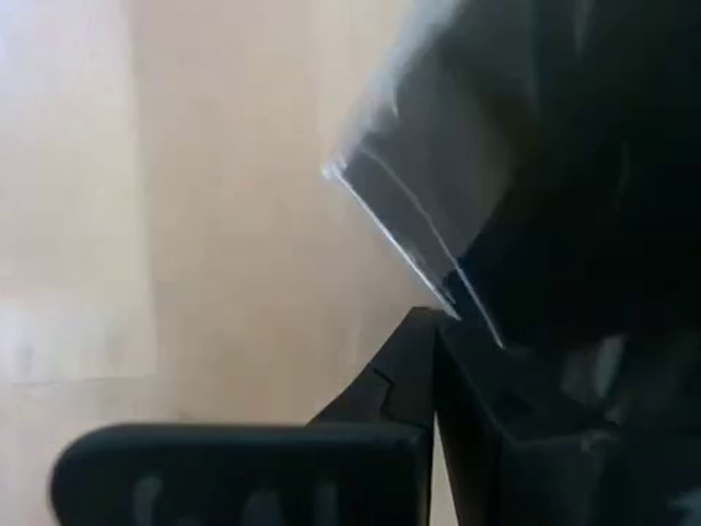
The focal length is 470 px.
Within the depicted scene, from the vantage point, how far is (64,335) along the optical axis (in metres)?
0.116

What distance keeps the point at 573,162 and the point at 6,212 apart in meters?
0.134

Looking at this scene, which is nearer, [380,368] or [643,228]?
[380,368]

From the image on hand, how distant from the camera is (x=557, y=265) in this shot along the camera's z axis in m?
0.104

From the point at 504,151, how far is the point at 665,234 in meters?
0.041

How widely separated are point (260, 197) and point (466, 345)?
5.8 centimetres

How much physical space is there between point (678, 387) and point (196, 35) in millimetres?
138

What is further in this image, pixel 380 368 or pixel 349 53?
pixel 349 53

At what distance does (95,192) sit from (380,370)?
8.3 centimetres

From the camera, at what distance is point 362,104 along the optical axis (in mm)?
109

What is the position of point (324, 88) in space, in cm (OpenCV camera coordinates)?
(-0.6, -4.0, 10.9)

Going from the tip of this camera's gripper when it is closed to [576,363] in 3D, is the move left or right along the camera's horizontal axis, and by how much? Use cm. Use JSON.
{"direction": "right", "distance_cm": 3.3}

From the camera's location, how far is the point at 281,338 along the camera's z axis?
111mm

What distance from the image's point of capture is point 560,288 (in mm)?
104

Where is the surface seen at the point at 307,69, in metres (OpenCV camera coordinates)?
(-0.010, -0.045, 0.109)

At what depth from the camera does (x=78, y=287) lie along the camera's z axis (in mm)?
115

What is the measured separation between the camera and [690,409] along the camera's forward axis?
10.0cm

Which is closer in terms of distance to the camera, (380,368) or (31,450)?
(380,368)

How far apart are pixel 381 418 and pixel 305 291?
0.176ft

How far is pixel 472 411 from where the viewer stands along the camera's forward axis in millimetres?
70

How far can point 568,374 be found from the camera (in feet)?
0.341

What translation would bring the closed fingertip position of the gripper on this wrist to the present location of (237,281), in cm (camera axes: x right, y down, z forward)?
(-4.4, -1.4, 0.3)

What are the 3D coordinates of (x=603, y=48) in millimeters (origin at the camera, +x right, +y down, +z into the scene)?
(57, -48, 100)

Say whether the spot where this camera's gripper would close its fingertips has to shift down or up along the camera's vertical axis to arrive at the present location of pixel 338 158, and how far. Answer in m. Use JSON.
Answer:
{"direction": "up", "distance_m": 0.042}

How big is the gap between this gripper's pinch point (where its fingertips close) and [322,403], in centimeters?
2.9
